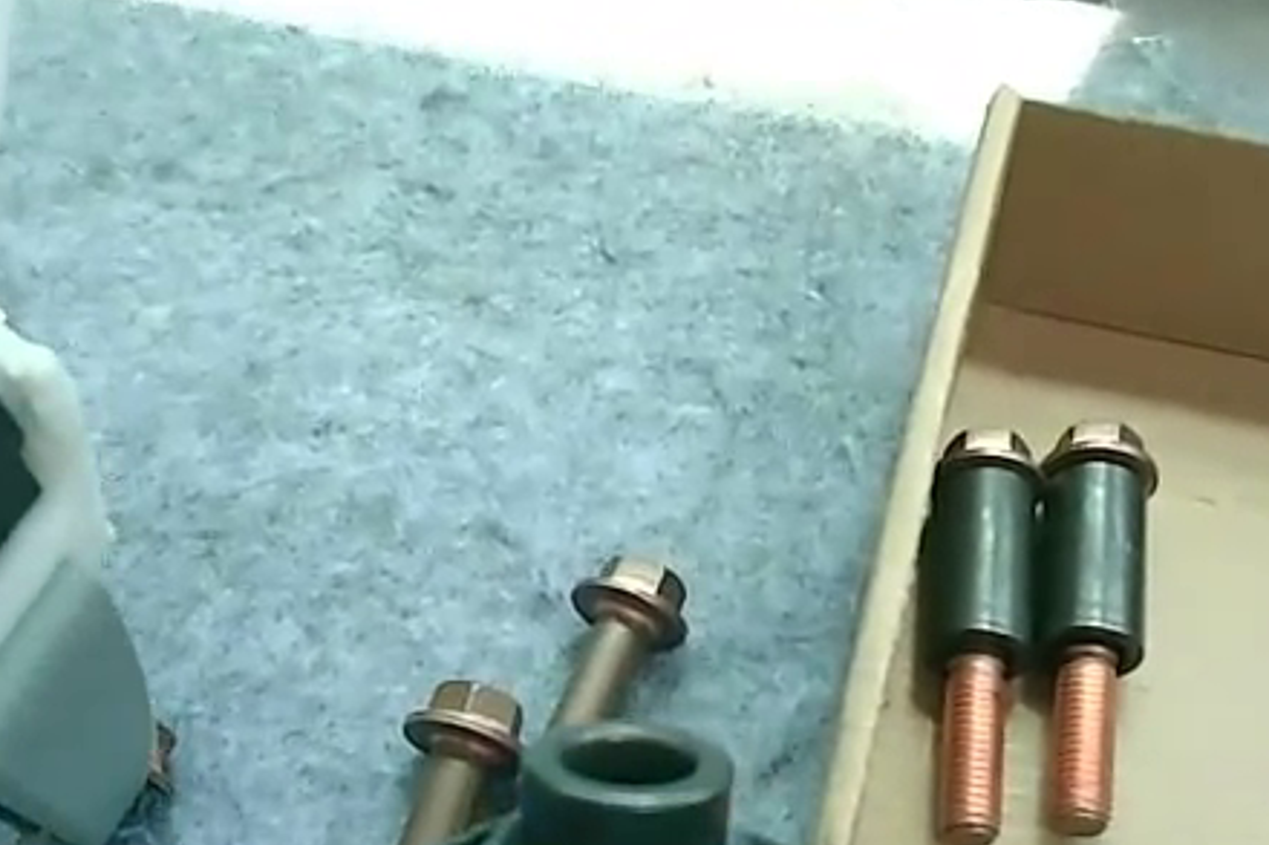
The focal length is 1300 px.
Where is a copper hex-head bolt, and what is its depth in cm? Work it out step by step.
Location: (1100, 468)
Edge pixels: (1043, 626), (1144, 631)
Size in pixels = √((1144 - 1043)² + (631 - 626)²) = 101 px
True size ≈ 1.6 cm
Distance from the camera = focal length · true size / size in pixels = 1300 · 1.6 / 101 = 20.6 cm
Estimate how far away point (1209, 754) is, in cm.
21.8
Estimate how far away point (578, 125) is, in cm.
30.2
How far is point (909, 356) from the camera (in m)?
0.27
